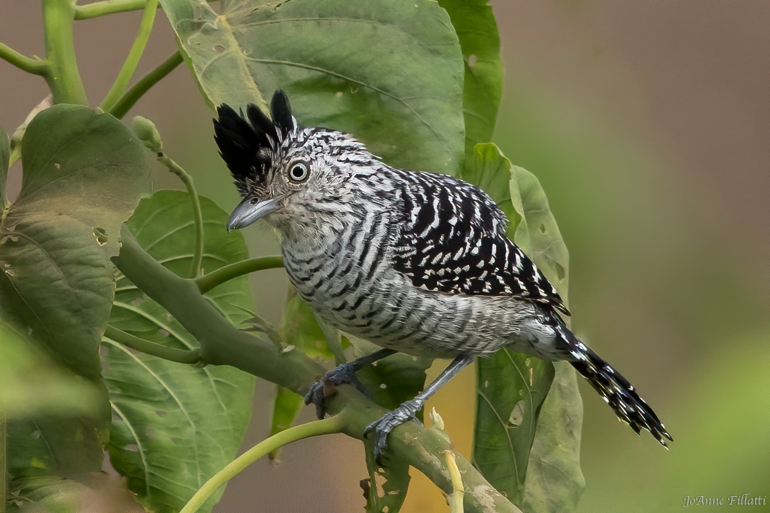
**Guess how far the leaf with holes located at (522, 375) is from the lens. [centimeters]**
Approximately 29.9 centimeters.

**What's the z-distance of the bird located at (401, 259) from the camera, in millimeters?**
Approximately 280 millimeters.

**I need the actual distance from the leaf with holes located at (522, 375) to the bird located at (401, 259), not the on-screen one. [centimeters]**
Approximately 5.1 centimeters.

